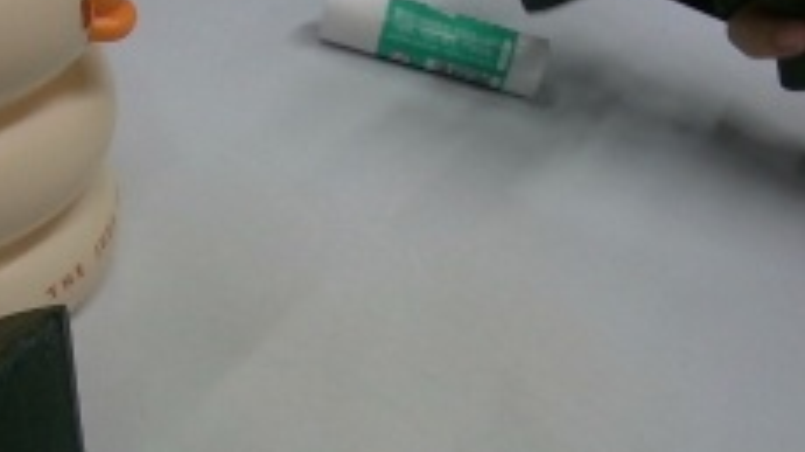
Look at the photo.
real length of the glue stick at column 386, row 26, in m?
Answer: In the real world, the longest dimension of the glue stick at column 386, row 26 is about 0.095 m.
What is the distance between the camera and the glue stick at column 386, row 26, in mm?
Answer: Along the camera's viewing axis, the glue stick at column 386, row 26 is 317 mm out.
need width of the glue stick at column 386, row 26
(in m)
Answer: The glue stick at column 386, row 26 is approximately 0.023 m in width.
